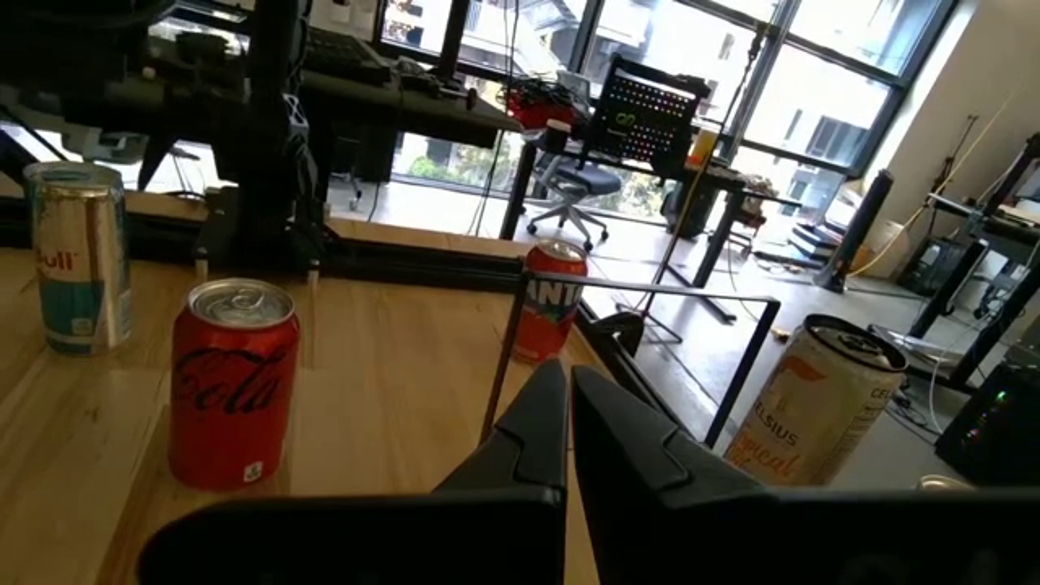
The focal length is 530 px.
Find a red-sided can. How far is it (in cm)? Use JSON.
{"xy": [236, 327], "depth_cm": 28.1}
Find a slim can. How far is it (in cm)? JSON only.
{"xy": [73, 192], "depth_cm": 34.7}
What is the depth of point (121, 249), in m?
0.39
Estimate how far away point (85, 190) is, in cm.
35.1
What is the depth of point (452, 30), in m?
1.32
